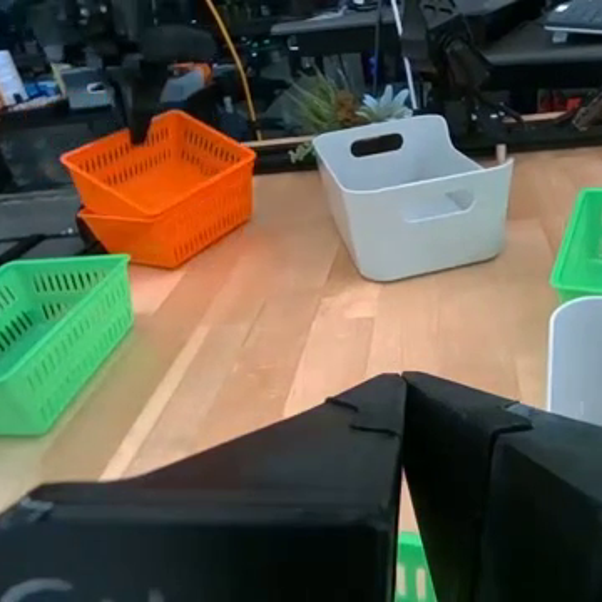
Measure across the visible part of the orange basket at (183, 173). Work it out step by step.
Real span ~ 18.0 cm
Edges: (66, 165), (253, 162)
Apparent span = sqrt((253 - 66)**2 + (165 - 162)**2) = 187 px
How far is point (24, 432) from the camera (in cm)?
34.1
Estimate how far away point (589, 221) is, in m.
0.420
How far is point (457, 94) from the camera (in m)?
0.656
